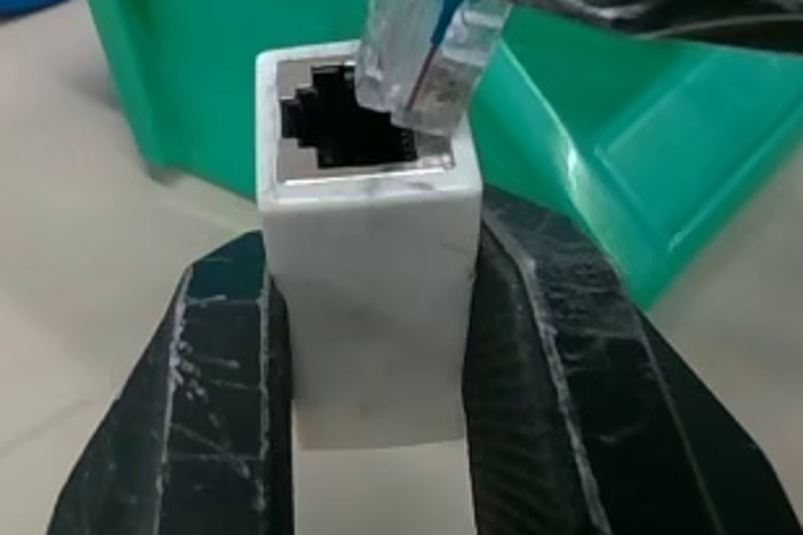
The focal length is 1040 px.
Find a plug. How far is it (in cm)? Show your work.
Pixel: (366, 202)
Edges: (266, 251), (477, 237)
Apparent span = sqrt((477 - 266)**2 + (251 - 237)**2) = 211 px
True span ~ 1.6 cm
Depth = focal length * true span / apparent span = 1040 * 1.6 / 211 = 7.9 cm
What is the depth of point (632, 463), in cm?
6.0
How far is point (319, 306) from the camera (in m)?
0.084
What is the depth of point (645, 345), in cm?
6.8
